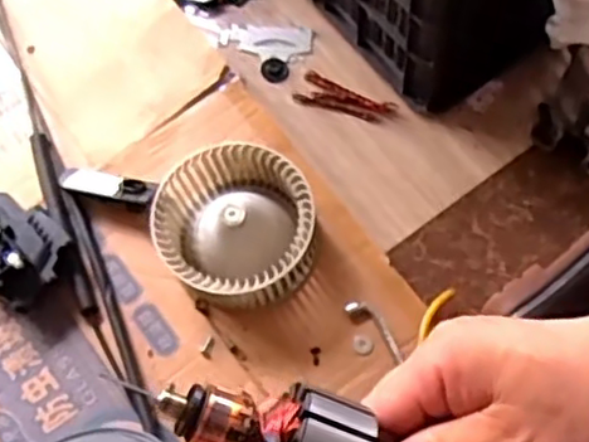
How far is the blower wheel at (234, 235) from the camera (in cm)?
75.7
